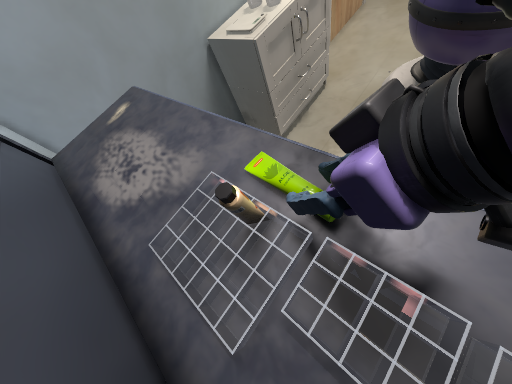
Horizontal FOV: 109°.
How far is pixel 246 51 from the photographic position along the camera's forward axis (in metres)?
1.071

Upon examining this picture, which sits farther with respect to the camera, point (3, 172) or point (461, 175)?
point (3, 172)

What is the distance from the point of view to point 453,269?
0.180m

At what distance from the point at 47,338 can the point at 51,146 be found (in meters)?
1.108

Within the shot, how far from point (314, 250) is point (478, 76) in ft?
0.646

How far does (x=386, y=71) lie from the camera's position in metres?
1.649

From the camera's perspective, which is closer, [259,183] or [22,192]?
[259,183]

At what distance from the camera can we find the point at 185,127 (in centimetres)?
43.7

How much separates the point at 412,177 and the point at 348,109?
181.1cm

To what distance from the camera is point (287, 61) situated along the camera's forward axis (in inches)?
48.39

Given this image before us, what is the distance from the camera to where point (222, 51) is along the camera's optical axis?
1191 mm

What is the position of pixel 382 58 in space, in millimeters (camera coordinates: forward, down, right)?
(1738, -1268, 1202)

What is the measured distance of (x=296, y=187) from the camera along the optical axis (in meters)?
0.244

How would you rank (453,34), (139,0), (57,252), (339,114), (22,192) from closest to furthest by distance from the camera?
(57,252)
(22,192)
(453,34)
(139,0)
(339,114)

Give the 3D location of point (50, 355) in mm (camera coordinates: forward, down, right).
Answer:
(174, 155, -195)

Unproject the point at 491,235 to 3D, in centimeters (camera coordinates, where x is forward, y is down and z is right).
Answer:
(11.4, 2.7, 14.6)

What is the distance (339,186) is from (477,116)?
0.060 m

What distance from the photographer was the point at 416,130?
0.081 m

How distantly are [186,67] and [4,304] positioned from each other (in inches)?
53.69

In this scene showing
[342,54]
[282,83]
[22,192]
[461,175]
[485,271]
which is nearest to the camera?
[461,175]

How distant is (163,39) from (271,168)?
123.1 cm

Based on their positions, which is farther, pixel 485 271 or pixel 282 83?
pixel 282 83

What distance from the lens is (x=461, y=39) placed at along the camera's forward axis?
16.90 inches
